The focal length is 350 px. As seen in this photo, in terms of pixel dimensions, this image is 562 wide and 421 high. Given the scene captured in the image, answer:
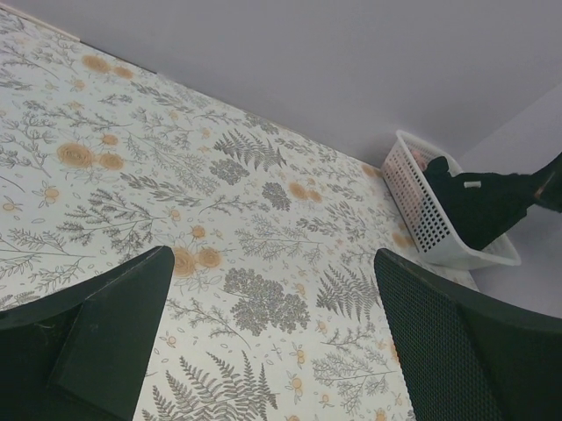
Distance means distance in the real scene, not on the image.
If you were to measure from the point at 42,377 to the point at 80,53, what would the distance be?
0.593m

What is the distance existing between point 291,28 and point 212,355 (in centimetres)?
54.8

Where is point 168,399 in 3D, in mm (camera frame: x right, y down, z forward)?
(-98, 173, 317)

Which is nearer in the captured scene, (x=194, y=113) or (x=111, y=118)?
(x=111, y=118)

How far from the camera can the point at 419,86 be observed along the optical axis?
2.458 ft

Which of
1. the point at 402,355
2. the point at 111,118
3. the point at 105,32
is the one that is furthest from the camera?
the point at 105,32

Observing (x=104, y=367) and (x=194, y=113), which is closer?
(x=104, y=367)

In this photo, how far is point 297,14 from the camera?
1.938 feet

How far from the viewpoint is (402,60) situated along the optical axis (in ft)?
2.267

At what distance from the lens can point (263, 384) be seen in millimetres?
377

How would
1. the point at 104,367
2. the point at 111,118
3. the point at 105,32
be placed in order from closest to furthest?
the point at 104,367
the point at 111,118
the point at 105,32

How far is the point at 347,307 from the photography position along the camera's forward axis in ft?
1.710

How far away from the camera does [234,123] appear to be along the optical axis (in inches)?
25.40

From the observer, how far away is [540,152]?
807mm

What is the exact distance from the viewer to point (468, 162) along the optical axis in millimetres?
945

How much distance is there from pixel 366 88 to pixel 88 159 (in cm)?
56.5

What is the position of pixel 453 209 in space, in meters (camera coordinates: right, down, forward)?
(0.374, -0.010, 0.713)

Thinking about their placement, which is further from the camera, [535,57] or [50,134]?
[535,57]

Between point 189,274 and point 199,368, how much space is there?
0.107 metres

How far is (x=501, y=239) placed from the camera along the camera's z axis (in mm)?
782

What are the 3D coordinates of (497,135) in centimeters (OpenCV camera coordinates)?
(58.6, -20.6, 89.4)

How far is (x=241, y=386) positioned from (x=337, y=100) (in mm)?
601

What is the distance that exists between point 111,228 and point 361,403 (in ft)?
1.223
